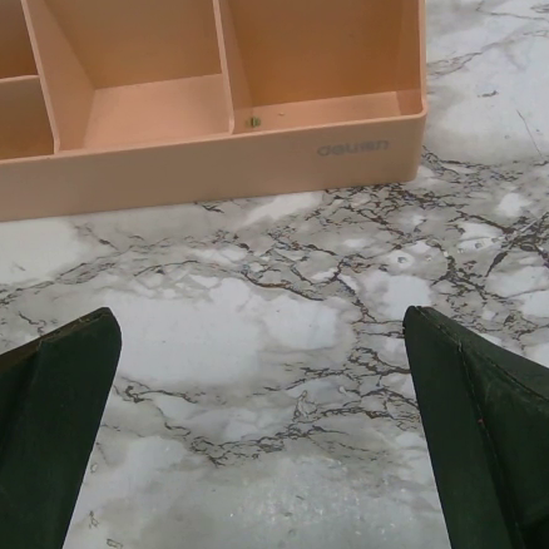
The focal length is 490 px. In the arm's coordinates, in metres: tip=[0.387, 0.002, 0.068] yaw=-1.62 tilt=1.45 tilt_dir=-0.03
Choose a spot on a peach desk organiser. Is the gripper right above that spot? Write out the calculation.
Peach desk organiser: pixel (173, 75)
Spot straight below the gripper: (283, 379)
Error right in the image ≈ -0.051 m
Error up in the image ≈ 0.149 m
Image right, in the arm's axes = (cos(yaw), sin(yaw)) = (cos(-1.62), sin(-1.62)) = (-0.049, -0.999)
Image up, in the arm's axes = (-sin(yaw), cos(yaw)) = (0.999, -0.049)
Move = error right × image right + error up × image up = -0.051 × (-0.049, -0.999) + 0.149 × (0.999, -0.049) = (0.151, 0.044) m
New position = tip + move = (0.387, 0.002) + (0.151, 0.044) = (0.538, 0.046) m
Distance to move = √(0.151² + 0.044²) = 0.157 m
Lined up (within 0.02 m)? 0.157 ≥ 0.02, so no
